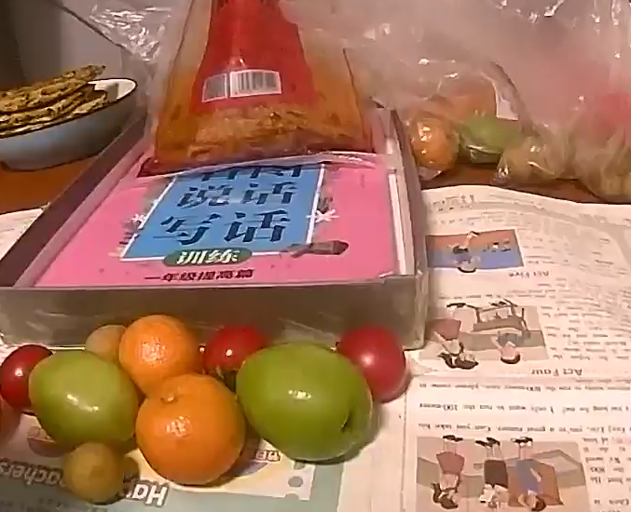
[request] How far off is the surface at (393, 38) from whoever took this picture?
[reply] 15.9 inches.
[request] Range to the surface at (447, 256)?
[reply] 13.1 inches.
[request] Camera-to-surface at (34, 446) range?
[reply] 8.6 inches.
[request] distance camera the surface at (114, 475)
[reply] 7.5 inches.
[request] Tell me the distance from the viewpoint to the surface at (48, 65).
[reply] 54.5 inches.
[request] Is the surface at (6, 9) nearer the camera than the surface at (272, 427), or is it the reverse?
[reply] The surface at (272, 427).
